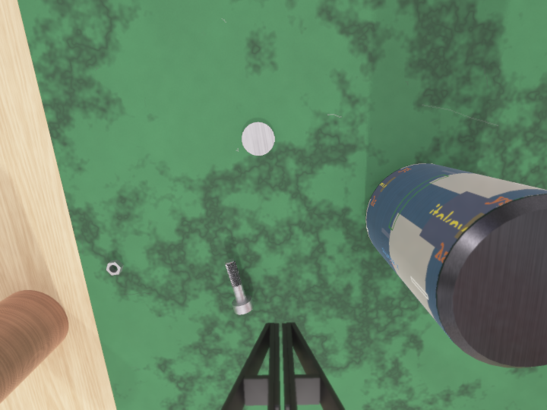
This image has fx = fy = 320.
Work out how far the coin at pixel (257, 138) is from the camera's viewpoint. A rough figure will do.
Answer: 21 centimetres
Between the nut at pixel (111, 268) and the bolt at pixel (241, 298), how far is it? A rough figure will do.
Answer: 10 centimetres
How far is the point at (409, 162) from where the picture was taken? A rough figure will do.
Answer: 22 centimetres
